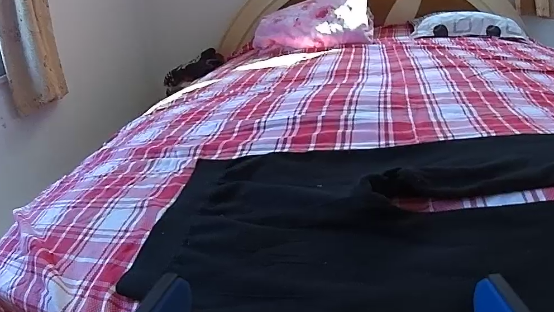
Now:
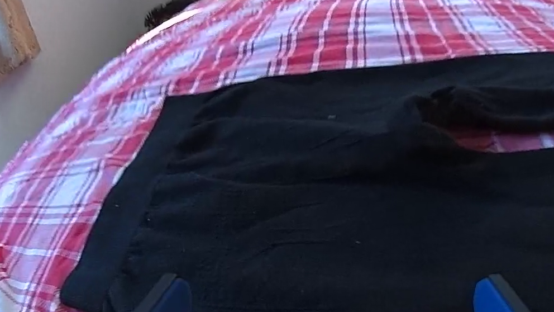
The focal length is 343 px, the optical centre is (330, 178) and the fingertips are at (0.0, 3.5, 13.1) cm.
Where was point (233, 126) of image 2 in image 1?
[248, 188]
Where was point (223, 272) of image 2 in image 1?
[238, 275]
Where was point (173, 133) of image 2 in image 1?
[203, 188]
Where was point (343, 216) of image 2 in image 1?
[317, 248]
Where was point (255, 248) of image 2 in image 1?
[259, 264]
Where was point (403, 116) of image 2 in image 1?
[360, 187]
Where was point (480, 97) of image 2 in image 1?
[419, 174]
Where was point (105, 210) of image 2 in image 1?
[153, 235]
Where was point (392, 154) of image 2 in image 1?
[348, 212]
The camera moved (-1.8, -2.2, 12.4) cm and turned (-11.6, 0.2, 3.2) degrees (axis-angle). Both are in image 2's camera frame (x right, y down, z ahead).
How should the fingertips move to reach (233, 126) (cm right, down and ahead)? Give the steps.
In image 1: (248, 188)
Lens distortion: too large to triangulate
Depth ≈ 26.6 cm
Right of the camera ≈ -7.8 cm
Down from the camera ≈ -4.2 cm
From the fingertips = (right, down, depth) - fingertips = (-7.8, -4.2, 26.6) - (0.0, 3.5, 13.1) = (-7.8, -7.7, 13.5) cm
Between the fingers? no
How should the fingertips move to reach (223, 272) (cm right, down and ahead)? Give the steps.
In image 1: (238, 275)
Lens distortion: small
Corrected for the turn = (238, 275) rotated by (11.6, -0.2, -3.2) degrees = (244, 208)
Disparity in y = 208 - 272 = -64 px
Pixels from centre = 208 - 178 = 30 px
Depth = (focal length * move down - pixels from centre * move ahead) / disparity = (343 * (-2.2) - 30 * 12.4) / (-64) = (-754.6 - 372) / (-64) = -1126.6 / (-64) = 17.6 cm
Right of the camera ≈ -5.9 cm
Down from the camera ≈ 5.1 cm
From the fingertips = (right, down, depth) - fingertips = (-5.9, 5.1, 17.6) - (0.0, 3.5, 13.1) = (-5.9, 1.6, 4.5) cm
Between the fingers? no
